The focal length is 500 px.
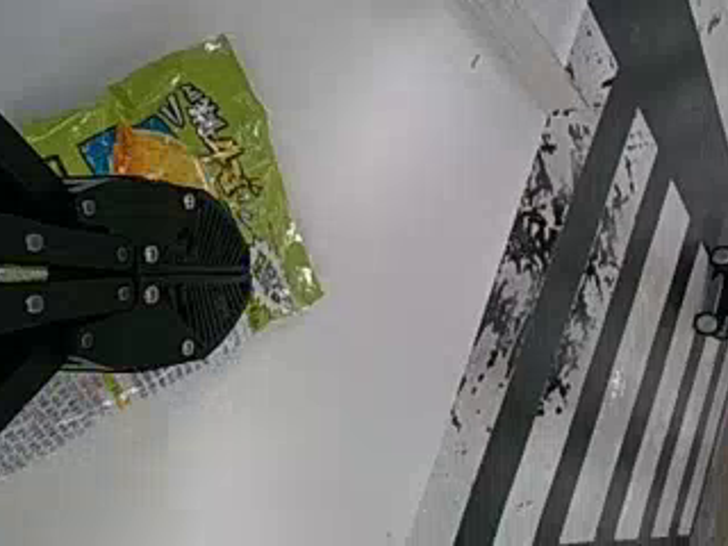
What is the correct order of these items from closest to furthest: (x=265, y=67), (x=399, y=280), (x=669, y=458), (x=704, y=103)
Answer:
(x=265, y=67)
(x=399, y=280)
(x=704, y=103)
(x=669, y=458)

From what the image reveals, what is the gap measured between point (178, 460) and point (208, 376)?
0.184 feet

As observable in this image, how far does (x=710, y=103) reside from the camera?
315.2cm

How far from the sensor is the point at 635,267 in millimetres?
2703

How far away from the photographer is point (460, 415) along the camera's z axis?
1812 mm

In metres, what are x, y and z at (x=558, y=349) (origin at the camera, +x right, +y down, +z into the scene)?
(0.909, 0.356, 2.242)

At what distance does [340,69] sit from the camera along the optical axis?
0.358m

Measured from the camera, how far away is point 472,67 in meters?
0.448

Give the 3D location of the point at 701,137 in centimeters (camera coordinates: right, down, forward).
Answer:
(228.3, -91.8, 314.2)

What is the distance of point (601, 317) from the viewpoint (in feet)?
8.236

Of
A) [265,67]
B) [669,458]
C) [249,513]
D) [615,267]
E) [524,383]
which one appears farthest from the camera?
[669,458]

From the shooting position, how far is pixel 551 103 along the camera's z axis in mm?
519

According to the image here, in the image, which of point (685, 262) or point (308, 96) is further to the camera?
point (685, 262)

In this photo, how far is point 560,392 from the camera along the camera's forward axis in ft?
7.621

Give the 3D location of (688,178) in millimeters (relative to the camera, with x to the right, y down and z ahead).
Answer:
(2142, -626, 3085)

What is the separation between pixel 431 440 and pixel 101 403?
0.310 m

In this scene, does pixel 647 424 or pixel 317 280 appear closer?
pixel 317 280

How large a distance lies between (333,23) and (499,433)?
1951 mm

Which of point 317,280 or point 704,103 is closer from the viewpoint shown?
point 317,280

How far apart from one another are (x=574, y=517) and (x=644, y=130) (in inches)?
85.39

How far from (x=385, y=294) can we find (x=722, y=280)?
4.690 m

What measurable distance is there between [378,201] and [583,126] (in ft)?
6.592

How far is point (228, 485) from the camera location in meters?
0.351
